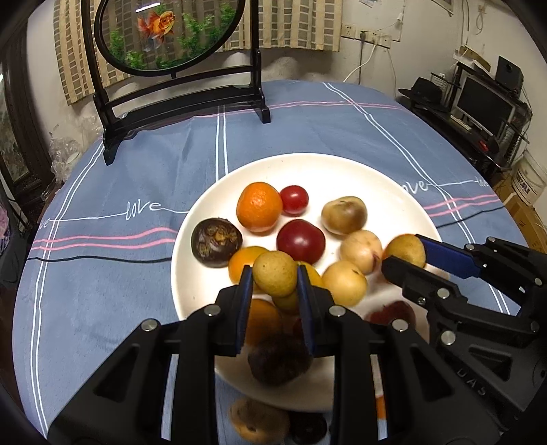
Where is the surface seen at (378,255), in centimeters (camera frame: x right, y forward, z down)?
(8.9, 16.2, 3.2)

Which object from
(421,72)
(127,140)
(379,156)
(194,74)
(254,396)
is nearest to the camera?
(254,396)

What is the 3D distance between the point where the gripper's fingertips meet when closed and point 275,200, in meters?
0.08

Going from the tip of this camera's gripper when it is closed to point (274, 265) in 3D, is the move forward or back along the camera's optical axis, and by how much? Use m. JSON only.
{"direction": "back", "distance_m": 0.021}

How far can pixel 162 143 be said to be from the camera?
0.33 m

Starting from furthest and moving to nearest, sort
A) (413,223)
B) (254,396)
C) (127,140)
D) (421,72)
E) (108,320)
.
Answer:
(421,72) > (127,140) > (413,223) > (108,320) > (254,396)

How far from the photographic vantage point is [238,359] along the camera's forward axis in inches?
4.90

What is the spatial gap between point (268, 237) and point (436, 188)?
0.863 feet

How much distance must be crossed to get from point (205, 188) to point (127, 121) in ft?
0.99

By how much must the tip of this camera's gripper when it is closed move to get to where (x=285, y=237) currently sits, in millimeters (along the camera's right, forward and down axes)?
(10, 33, -19)

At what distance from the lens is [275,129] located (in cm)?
37.0

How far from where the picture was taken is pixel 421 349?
4.9cm

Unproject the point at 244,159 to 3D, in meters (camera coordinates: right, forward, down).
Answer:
(-0.043, 0.301, -0.086)

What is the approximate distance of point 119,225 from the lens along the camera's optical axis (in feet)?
0.71

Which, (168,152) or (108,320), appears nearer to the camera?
(108,320)

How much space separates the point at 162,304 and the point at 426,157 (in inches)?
17.87

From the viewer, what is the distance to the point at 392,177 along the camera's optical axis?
0.27 m

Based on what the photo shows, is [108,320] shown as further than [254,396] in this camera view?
Yes

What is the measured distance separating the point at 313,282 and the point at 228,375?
0.281 feet

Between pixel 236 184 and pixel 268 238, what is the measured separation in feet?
0.23

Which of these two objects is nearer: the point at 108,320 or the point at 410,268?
the point at 410,268

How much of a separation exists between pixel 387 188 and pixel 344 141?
0.14 metres

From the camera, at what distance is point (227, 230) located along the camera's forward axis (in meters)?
0.18

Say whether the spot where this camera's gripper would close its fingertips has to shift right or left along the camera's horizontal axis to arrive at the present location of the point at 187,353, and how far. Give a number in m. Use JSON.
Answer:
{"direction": "left", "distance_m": 0.028}

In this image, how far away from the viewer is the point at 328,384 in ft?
0.37

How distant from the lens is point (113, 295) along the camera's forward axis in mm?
160

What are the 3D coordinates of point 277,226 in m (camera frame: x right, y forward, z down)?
(0.004, 0.214, 0.009)
